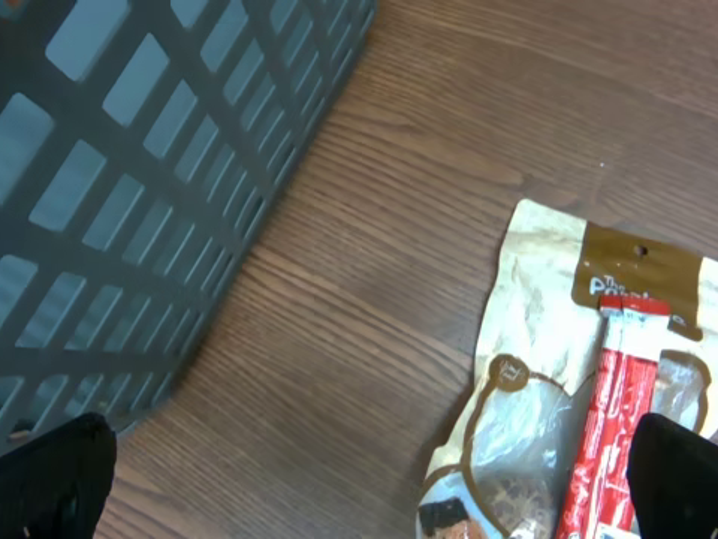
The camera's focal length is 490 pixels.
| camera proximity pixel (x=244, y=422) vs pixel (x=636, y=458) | Pixel (x=636, y=458). |
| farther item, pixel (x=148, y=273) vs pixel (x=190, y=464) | Pixel (x=190, y=464). |
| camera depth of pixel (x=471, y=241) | 310 millimetres. |
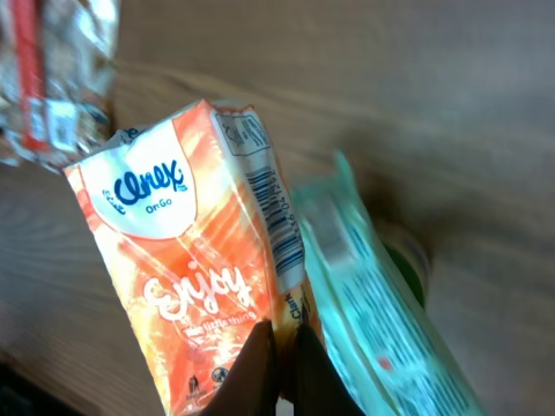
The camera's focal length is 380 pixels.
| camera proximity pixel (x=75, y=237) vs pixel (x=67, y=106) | Pixel (x=67, y=106). |
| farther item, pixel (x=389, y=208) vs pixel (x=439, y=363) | Pixel (x=389, y=208). |
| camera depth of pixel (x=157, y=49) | 301 millimetres. |
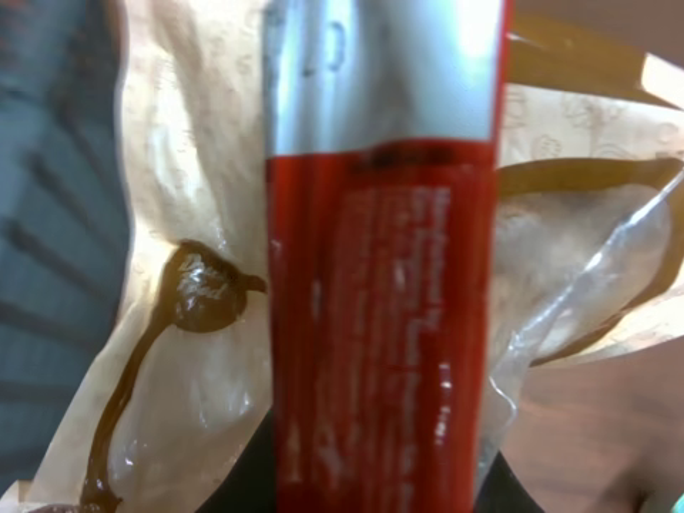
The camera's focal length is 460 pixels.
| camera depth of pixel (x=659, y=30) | 466 millimetres. |
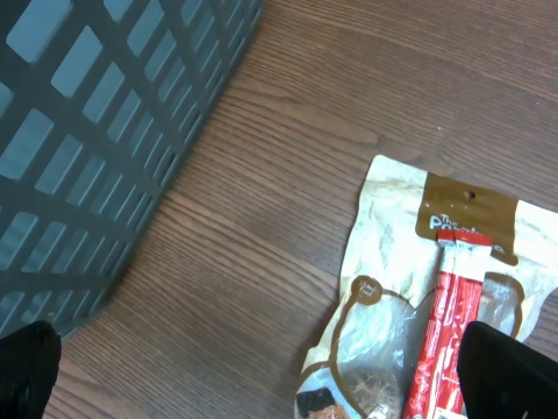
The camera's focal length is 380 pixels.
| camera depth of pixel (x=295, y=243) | 304 millimetres. |
